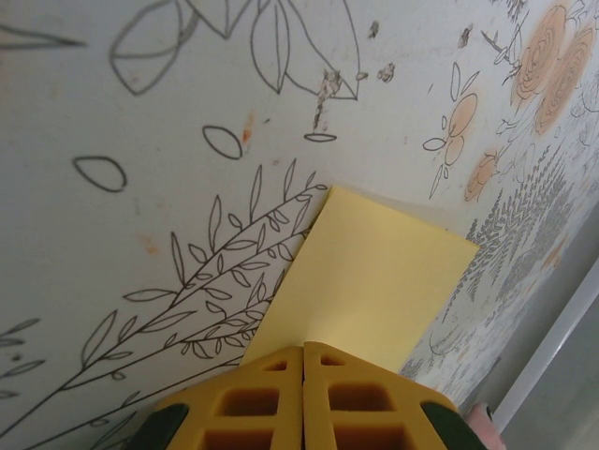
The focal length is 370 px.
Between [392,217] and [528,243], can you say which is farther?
[528,243]

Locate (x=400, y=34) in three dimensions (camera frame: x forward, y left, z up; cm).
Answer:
(6.3, -1.8, 3.3)

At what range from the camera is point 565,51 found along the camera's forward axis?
0.125m

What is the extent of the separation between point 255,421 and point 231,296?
2.1 cm

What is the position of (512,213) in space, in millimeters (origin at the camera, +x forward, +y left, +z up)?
(184, -109, 6)

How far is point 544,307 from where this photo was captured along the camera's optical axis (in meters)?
0.612

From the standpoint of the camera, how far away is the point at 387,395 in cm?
6.6

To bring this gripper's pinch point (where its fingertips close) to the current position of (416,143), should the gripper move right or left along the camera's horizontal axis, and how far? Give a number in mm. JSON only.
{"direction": "right", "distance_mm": 26}

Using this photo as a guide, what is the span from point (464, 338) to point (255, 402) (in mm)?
240

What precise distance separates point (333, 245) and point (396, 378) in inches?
1.14

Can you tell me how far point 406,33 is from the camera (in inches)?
2.54

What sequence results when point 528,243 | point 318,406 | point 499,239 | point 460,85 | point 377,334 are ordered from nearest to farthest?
point 318,406 → point 460,85 → point 377,334 → point 499,239 → point 528,243

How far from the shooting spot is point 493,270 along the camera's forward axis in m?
0.220

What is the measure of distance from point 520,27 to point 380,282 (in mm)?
75

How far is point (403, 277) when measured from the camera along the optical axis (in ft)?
0.350

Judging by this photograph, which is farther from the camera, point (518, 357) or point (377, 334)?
point (518, 357)

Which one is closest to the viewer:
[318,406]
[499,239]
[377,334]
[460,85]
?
[318,406]

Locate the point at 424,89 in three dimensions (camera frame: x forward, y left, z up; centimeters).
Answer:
(7.7, -2.7, 2.8)

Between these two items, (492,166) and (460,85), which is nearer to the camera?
(460,85)

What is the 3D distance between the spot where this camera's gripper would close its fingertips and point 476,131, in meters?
0.081

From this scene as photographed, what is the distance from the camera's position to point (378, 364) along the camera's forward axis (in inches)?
5.08

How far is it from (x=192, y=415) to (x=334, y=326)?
44 mm

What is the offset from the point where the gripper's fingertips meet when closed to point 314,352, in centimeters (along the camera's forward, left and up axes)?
(-1.0, -0.2, 0.6)

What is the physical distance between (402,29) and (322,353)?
0.221 ft

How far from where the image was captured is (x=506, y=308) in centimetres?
35.6

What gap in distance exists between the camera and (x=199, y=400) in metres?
0.065

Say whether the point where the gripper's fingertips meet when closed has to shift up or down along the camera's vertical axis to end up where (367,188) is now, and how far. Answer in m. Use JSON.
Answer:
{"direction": "up", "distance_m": 0.043}
